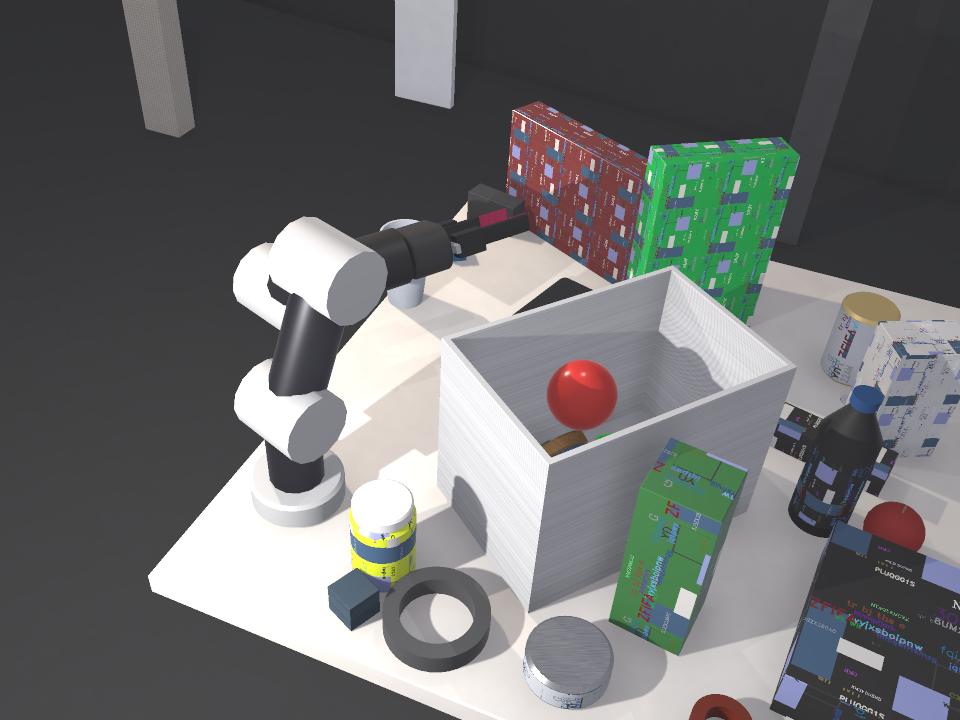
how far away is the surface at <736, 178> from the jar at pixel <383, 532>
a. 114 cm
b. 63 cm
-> b.
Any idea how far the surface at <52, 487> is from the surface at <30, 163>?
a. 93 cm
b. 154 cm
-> b.
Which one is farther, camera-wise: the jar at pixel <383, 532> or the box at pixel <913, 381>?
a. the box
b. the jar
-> a.
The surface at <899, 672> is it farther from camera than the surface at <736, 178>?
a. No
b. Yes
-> a.
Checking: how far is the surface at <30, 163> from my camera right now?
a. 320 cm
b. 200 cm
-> a.
